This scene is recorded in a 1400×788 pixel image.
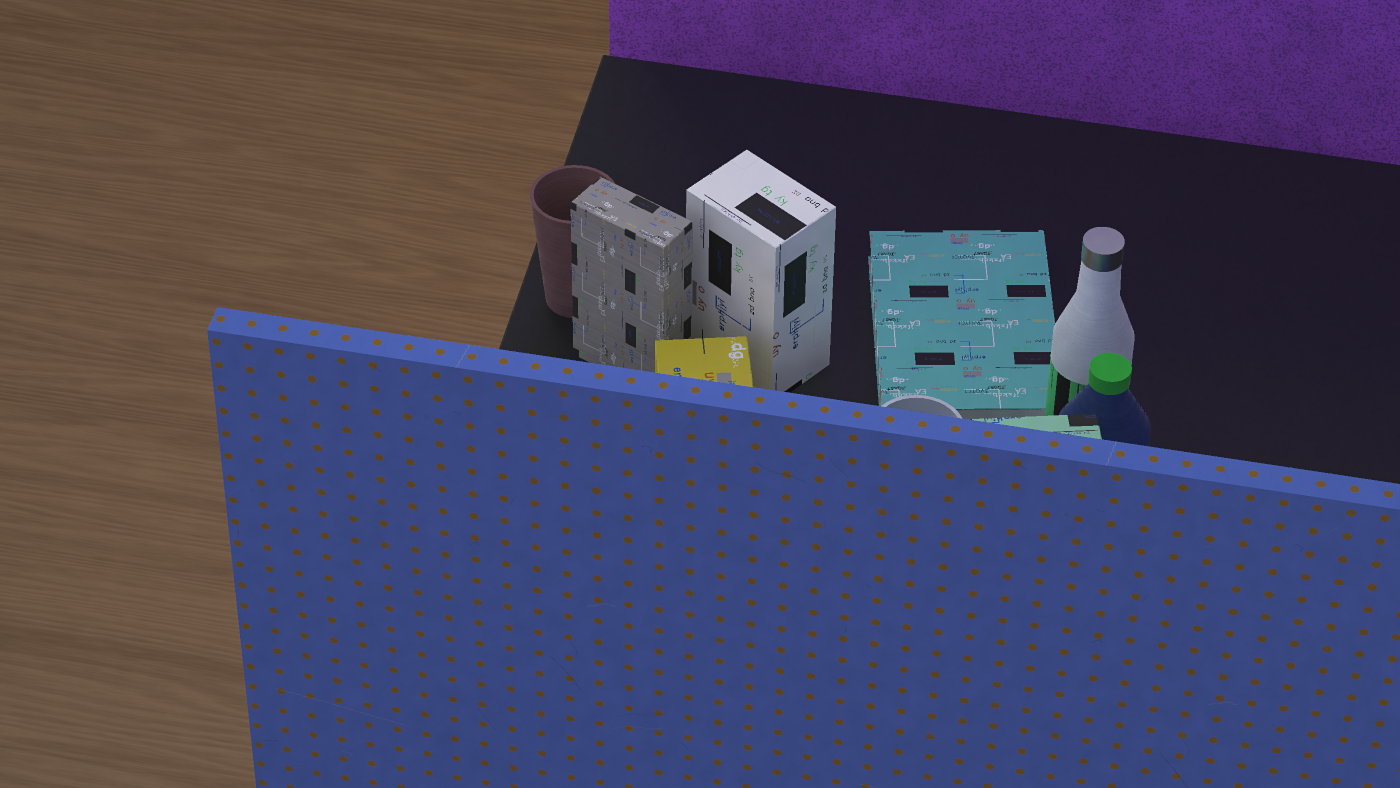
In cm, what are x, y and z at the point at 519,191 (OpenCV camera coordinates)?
(-20.9, -23.5, 458.5)

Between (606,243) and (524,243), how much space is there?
1543 mm

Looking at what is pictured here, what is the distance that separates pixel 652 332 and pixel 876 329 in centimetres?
19.4

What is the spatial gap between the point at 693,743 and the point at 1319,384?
32.53 inches

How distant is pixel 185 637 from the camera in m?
4.080

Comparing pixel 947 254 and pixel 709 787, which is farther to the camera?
pixel 947 254

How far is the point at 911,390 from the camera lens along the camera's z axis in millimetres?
3025

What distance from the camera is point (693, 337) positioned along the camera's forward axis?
3082mm

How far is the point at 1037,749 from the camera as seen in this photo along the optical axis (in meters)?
2.383

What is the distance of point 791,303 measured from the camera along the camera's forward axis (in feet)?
9.826

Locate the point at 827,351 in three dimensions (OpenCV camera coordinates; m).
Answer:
(0.099, -0.033, 3.072)

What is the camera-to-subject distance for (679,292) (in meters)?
2.998

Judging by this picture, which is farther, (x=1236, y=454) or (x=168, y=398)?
(x=168, y=398)

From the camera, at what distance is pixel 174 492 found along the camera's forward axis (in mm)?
4230

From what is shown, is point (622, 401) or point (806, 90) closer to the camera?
point (622, 401)

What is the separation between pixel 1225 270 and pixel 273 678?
1.009 metres

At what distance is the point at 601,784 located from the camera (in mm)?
2490

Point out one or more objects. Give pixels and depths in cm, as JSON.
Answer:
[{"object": "book", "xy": [963, 319], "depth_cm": 308.2}]
